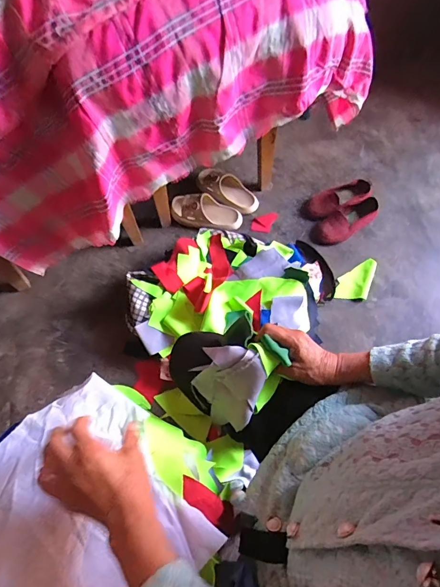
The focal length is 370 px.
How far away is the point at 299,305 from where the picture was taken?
926 millimetres

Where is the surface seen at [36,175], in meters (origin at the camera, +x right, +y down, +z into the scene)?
(-0.381, -0.239, 0.846)

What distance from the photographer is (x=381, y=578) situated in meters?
0.210

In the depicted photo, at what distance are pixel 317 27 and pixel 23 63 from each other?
53.1cm

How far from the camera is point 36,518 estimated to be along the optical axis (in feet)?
1.353

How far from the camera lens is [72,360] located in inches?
39.15

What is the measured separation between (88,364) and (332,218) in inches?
32.17

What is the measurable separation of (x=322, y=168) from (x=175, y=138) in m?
0.643

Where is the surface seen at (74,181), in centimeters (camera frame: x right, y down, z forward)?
(-31.2, -23.4, 87.0)

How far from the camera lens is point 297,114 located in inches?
32.99

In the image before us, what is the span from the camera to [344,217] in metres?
1.133

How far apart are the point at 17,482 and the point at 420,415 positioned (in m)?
0.458

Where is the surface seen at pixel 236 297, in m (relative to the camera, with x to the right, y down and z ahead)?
(0.046, 0.017, 0.950)

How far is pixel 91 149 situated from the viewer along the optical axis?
0.761 metres

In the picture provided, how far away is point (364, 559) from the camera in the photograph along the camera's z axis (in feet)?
0.752

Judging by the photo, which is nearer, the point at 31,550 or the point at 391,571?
the point at 391,571

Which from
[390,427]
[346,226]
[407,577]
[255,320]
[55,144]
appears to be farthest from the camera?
[346,226]

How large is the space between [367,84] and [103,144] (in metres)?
0.641

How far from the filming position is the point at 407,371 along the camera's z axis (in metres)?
0.449

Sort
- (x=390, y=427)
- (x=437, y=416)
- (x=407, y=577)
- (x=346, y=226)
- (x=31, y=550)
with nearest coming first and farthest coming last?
1. (x=407, y=577)
2. (x=437, y=416)
3. (x=390, y=427)
4. (x=31, y=550)
5. (x=346, y=226)

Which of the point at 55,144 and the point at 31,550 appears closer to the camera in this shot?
the point at 31,550

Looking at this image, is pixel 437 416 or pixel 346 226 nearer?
pixel 437 416

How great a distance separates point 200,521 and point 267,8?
82.3cm
